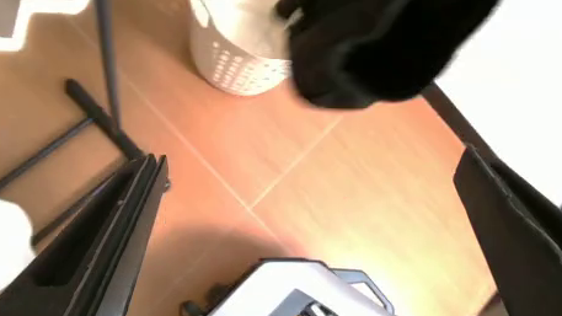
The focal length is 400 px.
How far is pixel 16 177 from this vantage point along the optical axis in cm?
99.9

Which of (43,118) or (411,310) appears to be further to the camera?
(411,310)

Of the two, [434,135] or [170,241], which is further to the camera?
[434,135]

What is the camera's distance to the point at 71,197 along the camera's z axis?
1040mm

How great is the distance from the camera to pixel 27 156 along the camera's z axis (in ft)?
3.37

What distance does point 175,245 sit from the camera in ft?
3.59

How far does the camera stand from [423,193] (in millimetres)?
1425

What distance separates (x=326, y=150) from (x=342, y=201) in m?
0.17

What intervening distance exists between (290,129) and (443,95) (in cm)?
60.5

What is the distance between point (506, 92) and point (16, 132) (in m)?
1.46

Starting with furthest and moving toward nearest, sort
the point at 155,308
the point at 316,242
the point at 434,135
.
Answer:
the point at 434,135, the point at 316,242, the point at 155,308

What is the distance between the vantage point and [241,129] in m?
1.25

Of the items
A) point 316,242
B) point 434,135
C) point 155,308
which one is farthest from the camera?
point 434,135

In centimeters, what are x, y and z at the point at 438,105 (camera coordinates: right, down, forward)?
(59.1, -19.9, 152.9)

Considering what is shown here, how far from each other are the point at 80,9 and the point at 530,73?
1.34 metres

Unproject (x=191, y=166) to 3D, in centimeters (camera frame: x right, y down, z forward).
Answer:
(-26.1, 2.5, 116.9)

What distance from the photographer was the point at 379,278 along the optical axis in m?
1.28

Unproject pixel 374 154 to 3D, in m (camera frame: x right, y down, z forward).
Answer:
(0.321, -0.013, 1.398)

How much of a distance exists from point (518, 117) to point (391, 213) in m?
0.53

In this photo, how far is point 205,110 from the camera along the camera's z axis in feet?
4.04

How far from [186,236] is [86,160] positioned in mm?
335

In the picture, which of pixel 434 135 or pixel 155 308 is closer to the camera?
pixel 155 308

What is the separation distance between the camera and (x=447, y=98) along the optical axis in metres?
1.49
